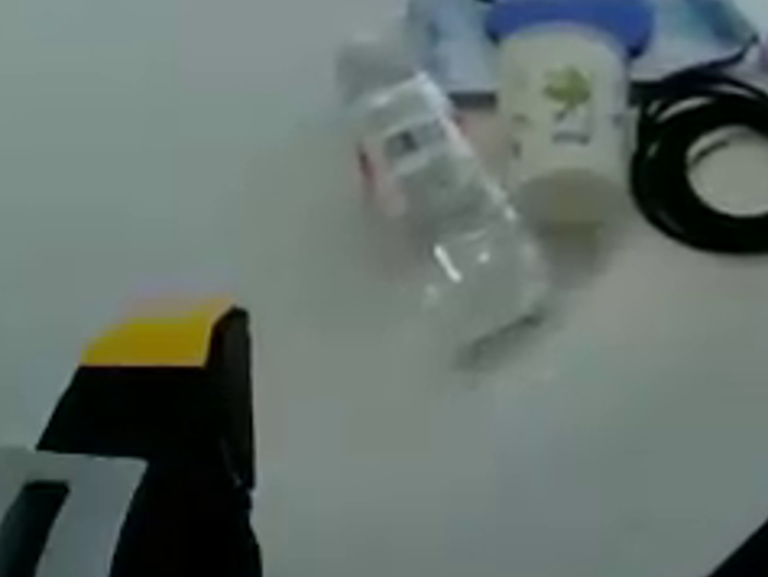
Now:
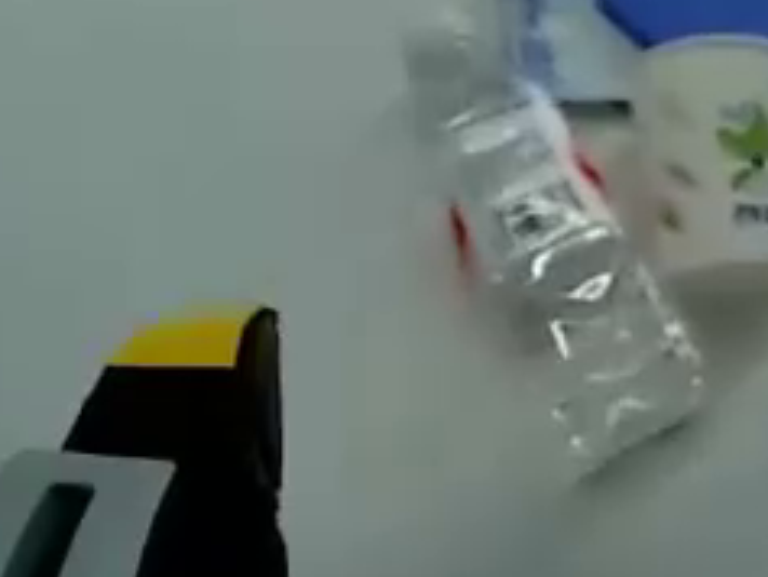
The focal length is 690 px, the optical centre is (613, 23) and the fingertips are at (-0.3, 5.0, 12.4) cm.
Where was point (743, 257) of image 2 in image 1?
[560, 168]
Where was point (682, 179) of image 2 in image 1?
[521, 123]
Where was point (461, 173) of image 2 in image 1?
[363, 125]
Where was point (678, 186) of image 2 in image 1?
[520, 128]
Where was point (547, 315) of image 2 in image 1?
[431, 243]
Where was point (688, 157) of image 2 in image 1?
[525, 107]
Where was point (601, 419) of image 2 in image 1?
[471, 312]
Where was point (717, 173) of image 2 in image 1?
[543, 114]
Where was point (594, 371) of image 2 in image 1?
[466, 278]
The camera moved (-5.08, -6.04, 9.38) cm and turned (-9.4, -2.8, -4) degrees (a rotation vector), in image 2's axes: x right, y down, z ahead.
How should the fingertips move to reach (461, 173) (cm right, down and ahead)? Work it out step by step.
In image 1: (363, 125)
Lens distortion: small
Corrected for the turn = (363, 125) rotated by (9.4, 2.8, 4) degrees = (400, -6)
Parallax in y = -6 - 173 = -179 px
Pixels from centre = -6 - 23 = -29 px
Depth = (focal length × move down - pixels from centre × move ahead) / parallax = (690 × (-6.04) - (-29) × 9.38) / (-179) = (-4167.6 - (-272.02)) / (-179) = -3895.58 / (-179) = 21.8 cm
Right of the camera ≈ -5.0 cm
Down from the camera ≈ 4.9 cm
Offset = (right, down, depth) - fingertips = (-5.0, 4.9, 21.8) - (-0.3, 5.0, 12.4) = (-4.7, -0.1, 9.4) cm
Is that point where the fingertips would close? no
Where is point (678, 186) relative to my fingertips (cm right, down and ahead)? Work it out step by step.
In image 1: (520, 128)
Lens distortion: small
Corrected for the turn = (520, 128) rotated by (9.4, 2.8, 4) degrees = (552, 8)
Parallax in y = 8 - 186 = -178 px
Pixels from centre = 8 - 23 = -15 px
Depth = (focal length × move down - pixels from centre × move ahead) / parallax = (690 × (-6.04) - (-15) × 9.38) / (-178) = (-4167.6 - (-140.7)) / (-178) = -4026.9 / (-178) = 22.6 cm
Right of the camera = (x - centre x) × depth / focal length = (678 - 613) × 22.6 / 690 = 2.1 cm
Down from the camera = (y - centre y) × depth / focal length = (186 - 23) × 22.6 / 690 = 5.3 cm
Offset = (right, down, depth) - fingertips = (2.1, 5.3, 22.6) - (-0.3, 5.0, 12.4) = (2.4, 0.3, 10.2) cm
Is that point where the fingertips would close? no
